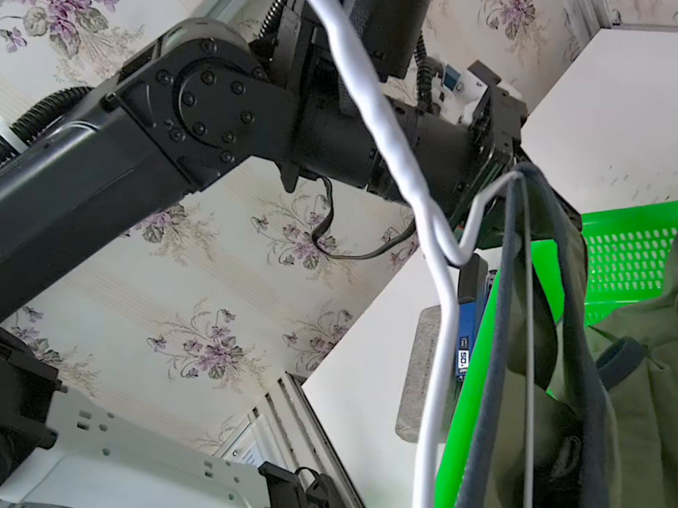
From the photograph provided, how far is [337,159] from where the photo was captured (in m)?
0.29

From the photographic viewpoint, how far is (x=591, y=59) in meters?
0.73

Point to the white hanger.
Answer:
(447, 362)

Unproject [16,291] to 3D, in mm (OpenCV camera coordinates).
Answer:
(-164, 21, 286)

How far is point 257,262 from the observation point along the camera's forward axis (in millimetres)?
741

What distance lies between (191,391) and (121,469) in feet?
1.37

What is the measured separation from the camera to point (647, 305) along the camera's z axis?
0.43m

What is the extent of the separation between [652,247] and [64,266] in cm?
44.9

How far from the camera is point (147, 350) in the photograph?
2.384 feet

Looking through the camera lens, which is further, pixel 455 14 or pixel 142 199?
pixel 455 14

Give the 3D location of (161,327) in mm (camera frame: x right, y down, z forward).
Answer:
(-238, 99, 724)

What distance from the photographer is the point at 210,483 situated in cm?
41.4

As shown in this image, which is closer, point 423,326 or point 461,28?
point 423,326

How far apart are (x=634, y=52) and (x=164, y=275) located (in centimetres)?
71.6

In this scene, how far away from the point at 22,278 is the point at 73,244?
0.099 feet

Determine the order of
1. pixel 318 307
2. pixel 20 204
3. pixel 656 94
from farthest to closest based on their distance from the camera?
pixel 318 307, pixel 656 94, pixel 20 204

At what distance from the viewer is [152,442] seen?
0.40 m

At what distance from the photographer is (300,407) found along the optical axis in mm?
730
